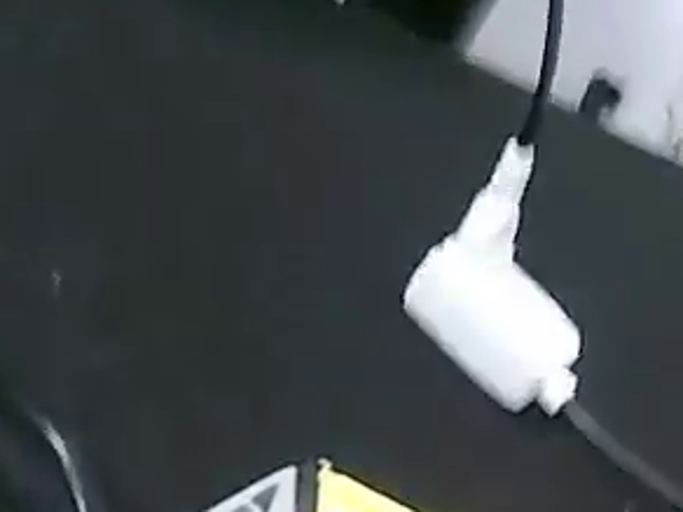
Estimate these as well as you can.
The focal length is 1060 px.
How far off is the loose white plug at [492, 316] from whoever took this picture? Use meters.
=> It's 0.312 m away.
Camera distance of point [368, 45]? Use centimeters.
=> The camera is 41.8 cm from point [368, 45].
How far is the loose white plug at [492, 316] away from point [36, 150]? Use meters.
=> It's about 0.137 m.
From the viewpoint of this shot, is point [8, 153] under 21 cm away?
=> no
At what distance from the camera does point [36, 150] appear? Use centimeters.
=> Depth: 29.6 cm.
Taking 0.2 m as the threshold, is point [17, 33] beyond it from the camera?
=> yes
